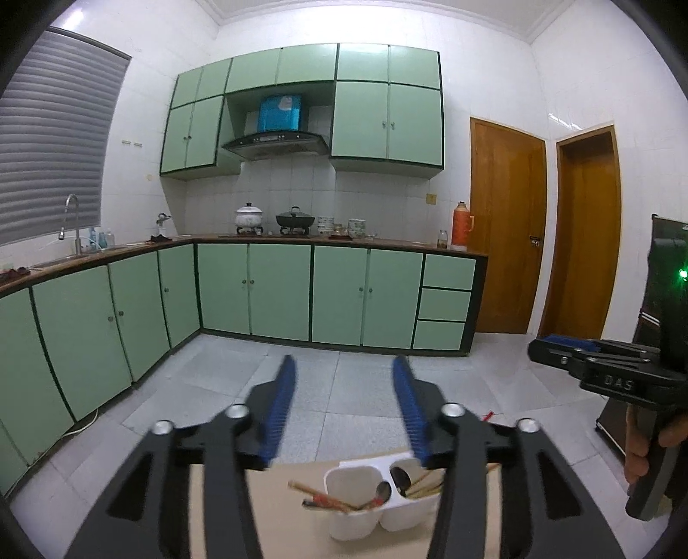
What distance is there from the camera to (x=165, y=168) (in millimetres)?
1696

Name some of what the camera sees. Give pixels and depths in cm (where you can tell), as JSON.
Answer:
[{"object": "spoon", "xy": [381, 492], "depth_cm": 23.4}, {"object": "tan table", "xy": [275, 508], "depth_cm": 29.1}, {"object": "white two-cup holder", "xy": [368, 523]}]

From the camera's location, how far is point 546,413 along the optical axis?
3.562ft

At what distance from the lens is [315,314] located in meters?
1.80

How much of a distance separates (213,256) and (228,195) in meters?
0.76

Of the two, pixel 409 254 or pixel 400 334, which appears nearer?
pixel 409 254

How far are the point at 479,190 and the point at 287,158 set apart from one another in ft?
5.56

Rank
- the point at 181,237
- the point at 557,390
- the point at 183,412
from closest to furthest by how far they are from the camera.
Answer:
the point at 183,412 < the point at 557,390 < the point at 181,237

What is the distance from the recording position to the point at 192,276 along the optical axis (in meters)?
1.76

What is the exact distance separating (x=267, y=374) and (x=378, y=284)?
908 mm

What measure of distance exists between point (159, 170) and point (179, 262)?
98.0cm

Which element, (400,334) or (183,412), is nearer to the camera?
(183,412)

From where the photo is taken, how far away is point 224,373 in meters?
1.45

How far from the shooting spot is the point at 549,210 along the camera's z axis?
6.185 feet

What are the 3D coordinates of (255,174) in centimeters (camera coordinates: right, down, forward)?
(-79.7, -105.4, 209.4)

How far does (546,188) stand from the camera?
1853 mm

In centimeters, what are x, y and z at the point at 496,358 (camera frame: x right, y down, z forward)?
(118.9, 51.9, 177.5)

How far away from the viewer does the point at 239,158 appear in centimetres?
200.1
